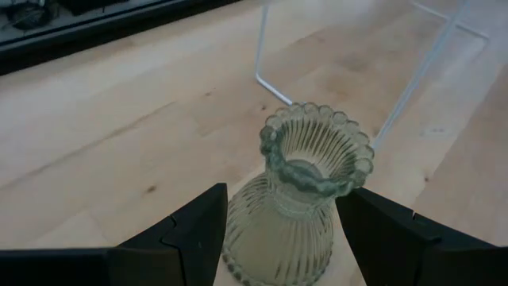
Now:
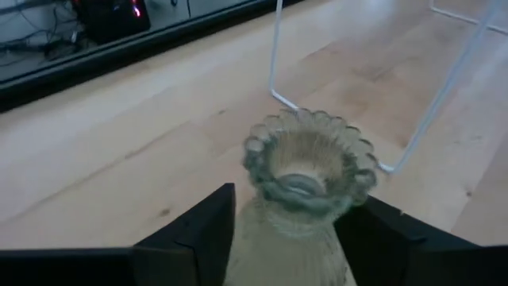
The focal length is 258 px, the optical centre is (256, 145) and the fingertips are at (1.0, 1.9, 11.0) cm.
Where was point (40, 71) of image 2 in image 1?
[19, 41]
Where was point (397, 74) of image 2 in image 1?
[375, 65]
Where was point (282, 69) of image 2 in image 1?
[269, 54]
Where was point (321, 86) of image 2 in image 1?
[305, 73]
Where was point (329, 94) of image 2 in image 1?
[312, 81]
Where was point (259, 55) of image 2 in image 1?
[244, 39]
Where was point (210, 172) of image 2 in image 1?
[196, 154]
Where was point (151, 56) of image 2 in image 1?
[135, 33]
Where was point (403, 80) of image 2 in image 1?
[380, 72]
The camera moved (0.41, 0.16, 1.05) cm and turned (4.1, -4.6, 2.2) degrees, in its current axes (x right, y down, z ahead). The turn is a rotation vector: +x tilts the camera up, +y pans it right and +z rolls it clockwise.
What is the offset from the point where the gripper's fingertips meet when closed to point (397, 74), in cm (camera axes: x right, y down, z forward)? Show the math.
In image 1: (375, 65)
Lens distortion: small
Without the rotation = (375, 65) rotated by (-4.1, 4.6, -2.2) degrees = (395, 77)
Parallax in y = 77 - 74 = 3 px, too small to triangulate
Depth by eye ~ 26.0 cm
Right of the camera ~ 14.4 cm
Down from the camera ~ -7.3 cm
Offset = (right, down, depth) - fingertips = (14.4, -7.3, 26.0) - (1.0, 1.9, 11.0) = (13.4, -9.2, 15.0) cm
Would closing now pinch that exact spot? no
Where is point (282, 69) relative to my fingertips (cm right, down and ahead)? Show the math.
In image 1: (269, 54)
Lens distortion: small
Without the rotation = (269, 54) rotated by (-4.1, 4.6, -2.2) degrees = (286, 73)
Parallax in x = 286 - 282 = 4 px, too small to triangulate
Depth by eye ~ 26.3 cm
Right of the camera = (x - centre x) * depth / focal length = (282 - 256) * 26.3 / 258 = 2.7 cm
Down from the camera = (y - centre y) * depth / focal length = (69 - 145) * 26.3 / 258 = -7.7 cm
Offset = (right, down, depth) - fingertips = (2.7, -7.7, 26.3) - (1.0, 1.9, 11.0) = (1.7, -9.6, 15.3) cm
Would closing now pinch that exact spot? no
